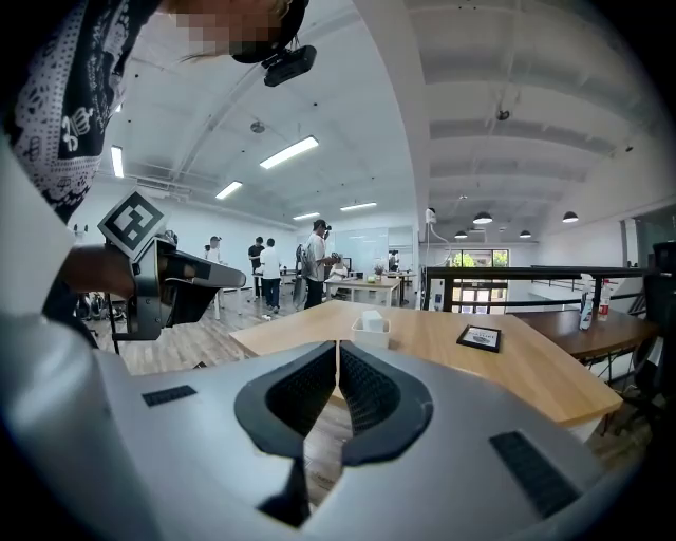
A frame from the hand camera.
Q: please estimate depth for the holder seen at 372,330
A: ~48.5 cm
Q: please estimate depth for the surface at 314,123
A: ~237.3 cm
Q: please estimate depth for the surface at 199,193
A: ~378.7 cm
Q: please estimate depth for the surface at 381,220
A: ~537.3 cm
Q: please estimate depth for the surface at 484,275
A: ~79.9 cm
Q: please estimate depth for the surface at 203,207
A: ~404.4 cm
